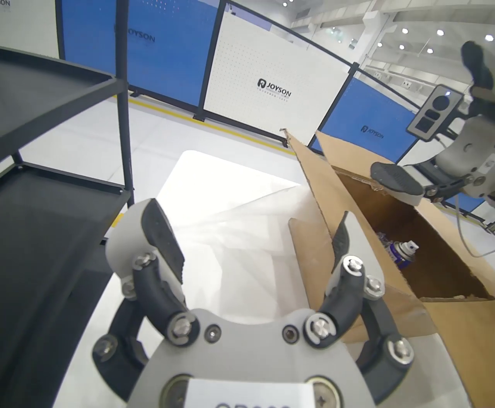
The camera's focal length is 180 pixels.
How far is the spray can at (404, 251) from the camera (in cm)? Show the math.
Real size ≈ 4.1 cm
Opposite edges: (397, 241), (411, 261)
Size in pixels = √((411 - 397)² + (261 - 241)²) = 24 px
Depth = focal length · real size / size in pixels = 180 · 4.1 / 24 = 30.7 cm
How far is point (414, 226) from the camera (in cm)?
38.9
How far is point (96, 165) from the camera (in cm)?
116.5
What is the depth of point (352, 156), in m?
0.387
